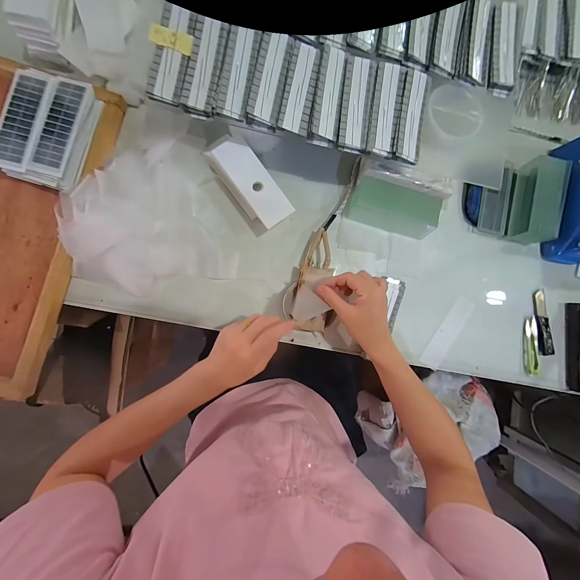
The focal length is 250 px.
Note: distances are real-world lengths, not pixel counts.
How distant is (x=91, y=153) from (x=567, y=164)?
793 millimetres

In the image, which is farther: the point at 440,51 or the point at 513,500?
the point at 513,500

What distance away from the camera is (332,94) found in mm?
350

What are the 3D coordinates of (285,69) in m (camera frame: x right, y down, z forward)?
(-0.006, -0.307, 0.348)

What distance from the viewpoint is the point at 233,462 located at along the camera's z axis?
0.259 metres

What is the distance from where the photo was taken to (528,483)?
3.761 feet

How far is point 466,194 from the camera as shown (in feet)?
1.498

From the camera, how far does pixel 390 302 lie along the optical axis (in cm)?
43.4

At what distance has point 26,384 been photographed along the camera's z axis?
1.188 feet

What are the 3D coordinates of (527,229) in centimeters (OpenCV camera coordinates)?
(41.3, -10.6, 43.7)

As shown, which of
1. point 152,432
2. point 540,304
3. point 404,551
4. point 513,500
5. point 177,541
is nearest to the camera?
point 177,541

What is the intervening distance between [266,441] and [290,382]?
186 mm

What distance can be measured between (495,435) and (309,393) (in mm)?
821

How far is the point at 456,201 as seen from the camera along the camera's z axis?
1.508 feet

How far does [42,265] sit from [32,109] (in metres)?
0.223

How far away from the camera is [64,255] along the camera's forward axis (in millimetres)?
378

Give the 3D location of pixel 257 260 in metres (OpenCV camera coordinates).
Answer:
(-0.055, -0.050, 0.424)

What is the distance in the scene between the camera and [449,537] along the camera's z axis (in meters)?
0.263

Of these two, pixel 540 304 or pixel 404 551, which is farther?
pixel 540 304

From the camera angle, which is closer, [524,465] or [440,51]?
[440,51]

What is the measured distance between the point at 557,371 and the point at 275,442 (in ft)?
1.803

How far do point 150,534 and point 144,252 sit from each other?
13.11 inches

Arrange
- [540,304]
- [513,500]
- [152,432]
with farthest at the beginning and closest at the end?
1. [513,500]
2. [540,304]
3. [152,432]
